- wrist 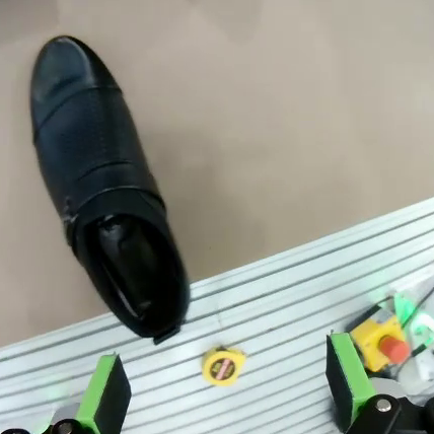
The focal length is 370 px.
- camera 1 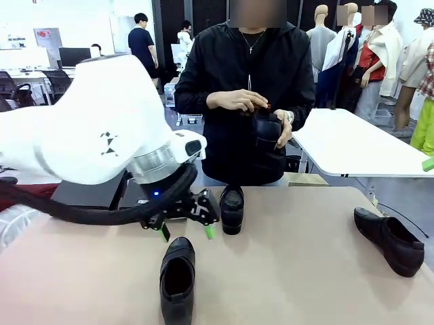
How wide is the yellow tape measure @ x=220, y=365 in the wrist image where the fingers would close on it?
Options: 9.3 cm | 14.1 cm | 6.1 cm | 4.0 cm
6.1 cm
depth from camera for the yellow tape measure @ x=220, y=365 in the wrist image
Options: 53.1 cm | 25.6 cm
53.1 cm
